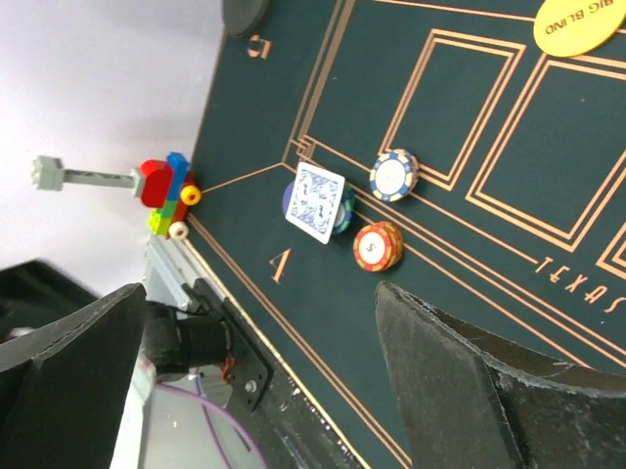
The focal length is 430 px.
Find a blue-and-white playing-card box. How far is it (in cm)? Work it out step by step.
Location: (318, 185)
Endpoints: (306, 233), (322, 169)
Size in pixels = sqrt((322 - 306)**2 + (233 - 169)**2) = 66 px
Physical size ~ 6.4 cm
Depth = focal length * physical size / size in pixels = 430 * 6.4 / 66 = 41.7 cm
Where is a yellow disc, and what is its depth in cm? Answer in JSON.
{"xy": [577, 23], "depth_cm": 25.6}
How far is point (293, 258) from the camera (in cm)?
46.6
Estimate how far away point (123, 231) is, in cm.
74.3
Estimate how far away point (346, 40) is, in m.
0.411
